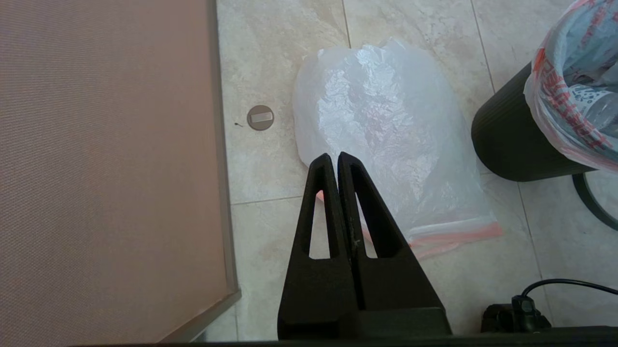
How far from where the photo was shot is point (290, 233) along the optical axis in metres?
0.648

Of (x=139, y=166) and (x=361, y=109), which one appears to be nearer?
(x=139, y=166)

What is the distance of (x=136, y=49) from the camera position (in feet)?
1.207

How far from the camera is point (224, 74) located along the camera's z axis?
2.371 ft

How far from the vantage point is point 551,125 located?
0.412 meters

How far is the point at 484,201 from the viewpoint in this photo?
636 millimetres

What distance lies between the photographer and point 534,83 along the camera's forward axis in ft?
1.380

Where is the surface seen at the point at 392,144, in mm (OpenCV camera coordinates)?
(147, -58, 541)

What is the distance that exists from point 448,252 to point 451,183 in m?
0.146

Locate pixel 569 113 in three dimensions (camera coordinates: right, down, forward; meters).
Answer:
(0.329, -0.082, 0.389)

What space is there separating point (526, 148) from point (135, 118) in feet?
1.861

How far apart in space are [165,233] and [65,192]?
14.3 centimetres

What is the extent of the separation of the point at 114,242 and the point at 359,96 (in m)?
0.412

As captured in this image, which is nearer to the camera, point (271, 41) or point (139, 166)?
point (139, 166)

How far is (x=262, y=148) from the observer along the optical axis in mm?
684

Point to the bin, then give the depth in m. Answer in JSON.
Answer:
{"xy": [512, 145], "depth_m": 0.534}

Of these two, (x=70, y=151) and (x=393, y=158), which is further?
(x=393, y=158)

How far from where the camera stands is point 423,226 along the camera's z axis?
0.592 m
